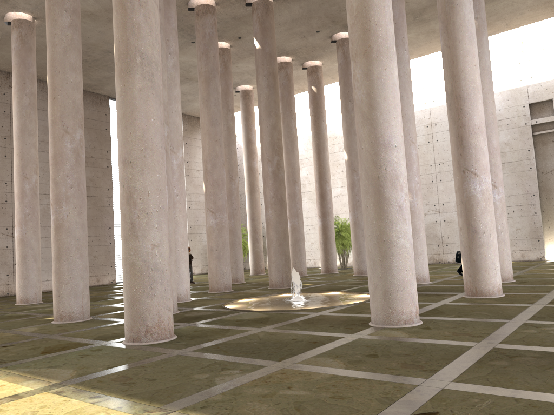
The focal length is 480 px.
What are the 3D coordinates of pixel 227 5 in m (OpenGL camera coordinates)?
(-1.84, 7.53, -17.88)

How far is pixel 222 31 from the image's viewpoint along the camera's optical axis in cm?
1997

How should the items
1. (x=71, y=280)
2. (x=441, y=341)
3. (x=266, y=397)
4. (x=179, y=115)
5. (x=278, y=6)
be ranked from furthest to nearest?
(x=278, y=6) → (x=179, y=115) → (x=71, y=280) → (x=441, y=341) → (x=266, y=397)

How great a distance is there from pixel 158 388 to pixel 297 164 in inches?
719

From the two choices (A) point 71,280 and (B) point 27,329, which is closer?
(B) point 27,329

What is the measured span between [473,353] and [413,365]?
880 millimetres

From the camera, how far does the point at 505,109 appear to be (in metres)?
23.2

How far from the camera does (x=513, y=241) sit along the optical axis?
22776 millimetres

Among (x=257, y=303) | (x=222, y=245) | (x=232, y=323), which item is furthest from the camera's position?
(x=222, y=245)

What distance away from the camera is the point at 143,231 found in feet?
25.7

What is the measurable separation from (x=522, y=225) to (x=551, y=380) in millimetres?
20174

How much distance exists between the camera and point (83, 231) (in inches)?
450

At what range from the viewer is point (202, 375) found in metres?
5.50

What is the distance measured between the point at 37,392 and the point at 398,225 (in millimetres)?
5597

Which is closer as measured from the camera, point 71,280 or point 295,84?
point 71,280

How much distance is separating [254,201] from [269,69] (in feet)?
34.1

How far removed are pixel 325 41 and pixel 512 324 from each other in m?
17.1

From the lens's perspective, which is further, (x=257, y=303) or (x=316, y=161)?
(x=316, y=161)

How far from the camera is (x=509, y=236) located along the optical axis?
22.9 meters

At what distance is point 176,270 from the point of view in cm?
1395

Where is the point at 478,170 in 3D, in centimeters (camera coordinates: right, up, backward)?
(454, 83, -1081)

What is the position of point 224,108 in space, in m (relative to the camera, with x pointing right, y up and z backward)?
(-2.29, 4.28, -20.79)

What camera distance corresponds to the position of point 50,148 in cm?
1143
